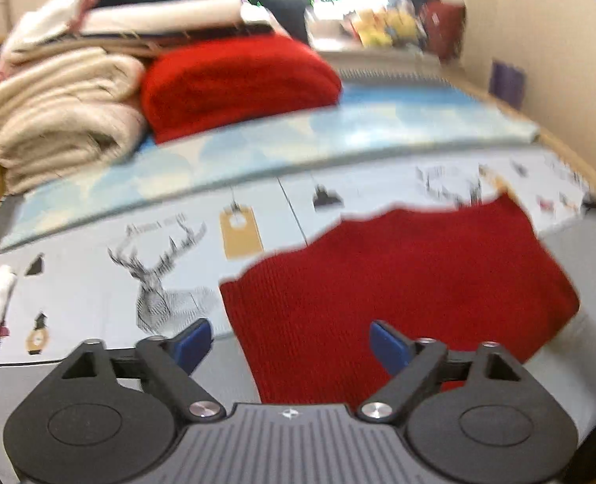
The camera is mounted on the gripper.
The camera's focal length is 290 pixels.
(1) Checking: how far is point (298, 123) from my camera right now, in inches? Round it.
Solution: Roughly 29 inches.
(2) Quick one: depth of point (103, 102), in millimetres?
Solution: 579 millimetres or so.
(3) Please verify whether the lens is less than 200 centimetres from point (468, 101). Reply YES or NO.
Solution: YES
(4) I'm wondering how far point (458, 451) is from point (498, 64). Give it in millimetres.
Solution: Around 1696 millimetres.
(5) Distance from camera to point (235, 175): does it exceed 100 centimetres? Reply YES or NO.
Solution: NO
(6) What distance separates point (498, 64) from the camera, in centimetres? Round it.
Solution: I'd estimate 103 centimetres.
